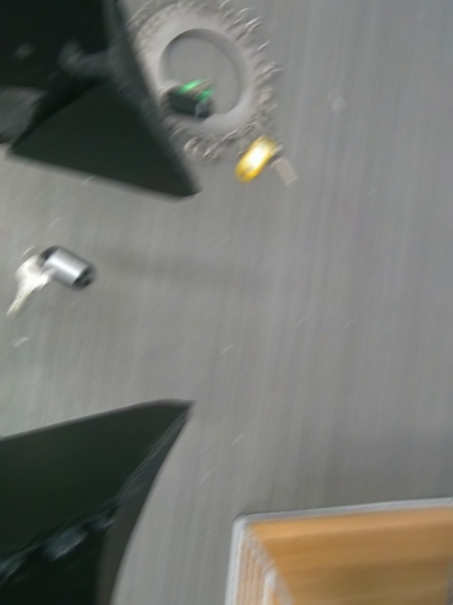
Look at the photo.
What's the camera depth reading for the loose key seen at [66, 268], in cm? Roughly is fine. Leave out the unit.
33

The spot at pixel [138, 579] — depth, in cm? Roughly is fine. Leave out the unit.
36

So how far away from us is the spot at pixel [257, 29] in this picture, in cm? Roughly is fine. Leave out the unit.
39

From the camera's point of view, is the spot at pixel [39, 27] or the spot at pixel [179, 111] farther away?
spot at pixel [179, 111]

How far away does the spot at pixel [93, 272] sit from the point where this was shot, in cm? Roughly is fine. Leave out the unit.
34

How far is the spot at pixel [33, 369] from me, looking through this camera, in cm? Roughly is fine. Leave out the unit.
33

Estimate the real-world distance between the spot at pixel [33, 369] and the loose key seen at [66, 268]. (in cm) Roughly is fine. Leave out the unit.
9

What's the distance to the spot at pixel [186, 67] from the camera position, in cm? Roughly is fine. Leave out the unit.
37

